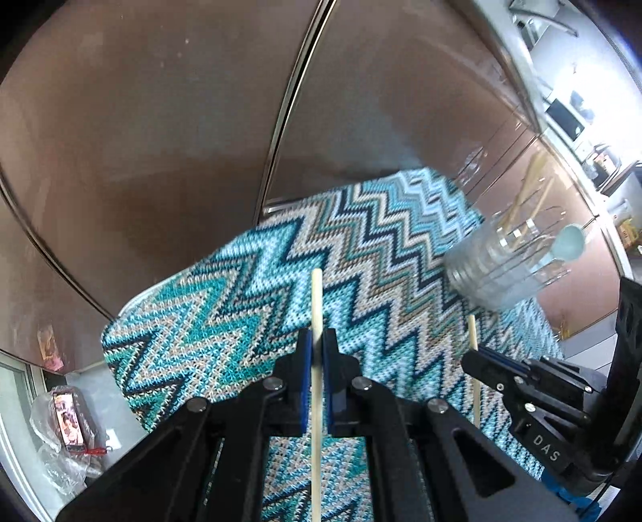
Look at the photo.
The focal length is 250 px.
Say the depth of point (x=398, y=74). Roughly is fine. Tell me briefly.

19 cm from the camera.

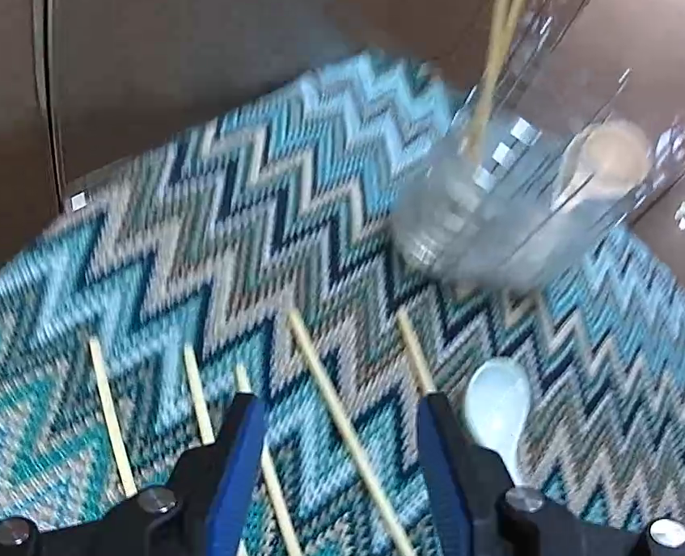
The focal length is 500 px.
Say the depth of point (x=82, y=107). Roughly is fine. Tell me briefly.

27 cm from the camera.

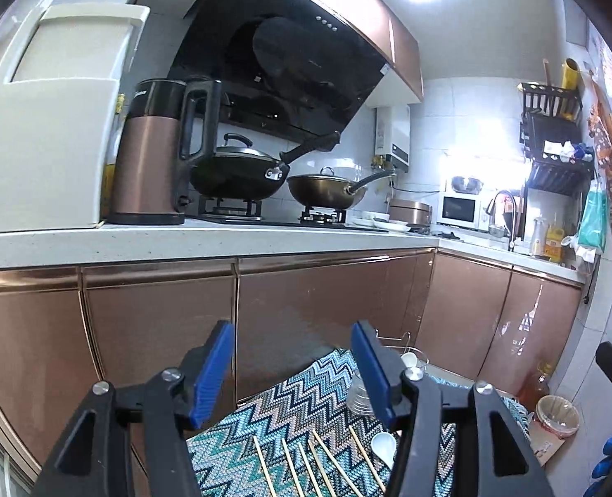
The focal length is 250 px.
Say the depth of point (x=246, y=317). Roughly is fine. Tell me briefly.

45 cm from the camera.

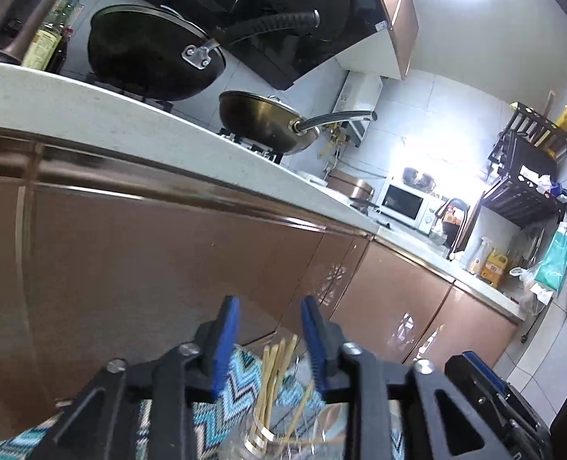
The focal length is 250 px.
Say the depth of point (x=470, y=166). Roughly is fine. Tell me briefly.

129 cm from the camera.

